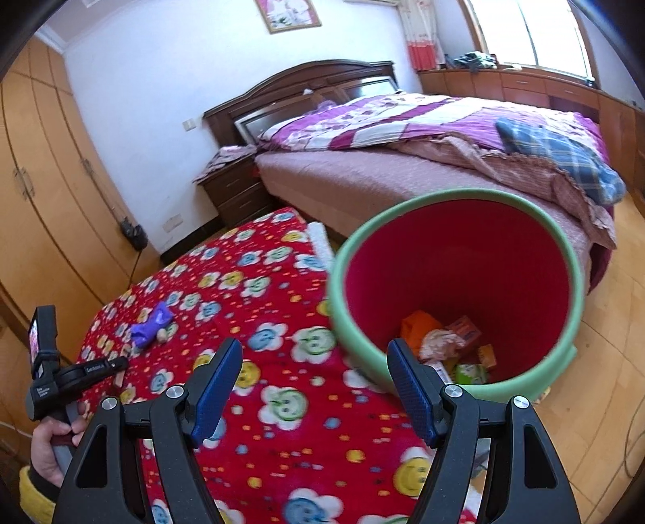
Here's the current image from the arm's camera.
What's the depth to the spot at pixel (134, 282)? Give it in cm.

around 113.9 cm

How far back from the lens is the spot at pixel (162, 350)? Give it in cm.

around 26.4 cm

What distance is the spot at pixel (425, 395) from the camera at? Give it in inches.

around 2.9 in

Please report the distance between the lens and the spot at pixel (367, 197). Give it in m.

around 0.736 m

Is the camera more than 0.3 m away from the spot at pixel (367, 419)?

no

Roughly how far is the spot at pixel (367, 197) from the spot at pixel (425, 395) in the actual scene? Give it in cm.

around 73.2 cm

